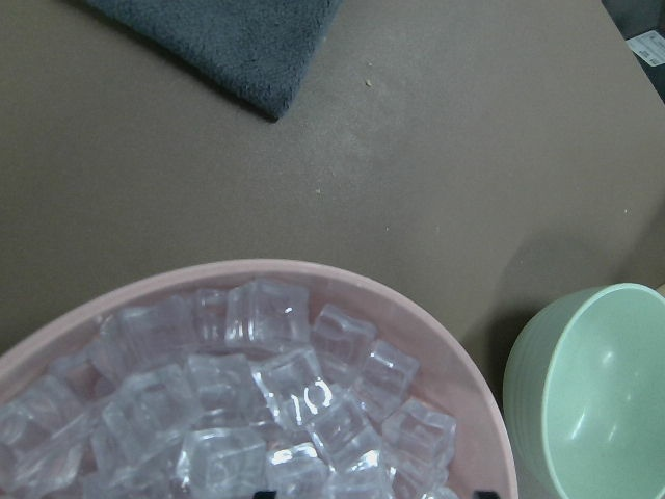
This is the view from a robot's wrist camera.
In this image, is the point at (268,66) over 30 centimetres away from the camera? Return a boolean.
Answer: False
Give me the range from the camera to the point at (236,420).
Answer: Its depth is about 16.7 centimetres.
Is the point at (283,470) more remote from the camera than the point at (1,220)? Return a boolean.
Answer: False
camera to the point at (187,441) distance pls
Answer: 16.0 centimetres from the camera.
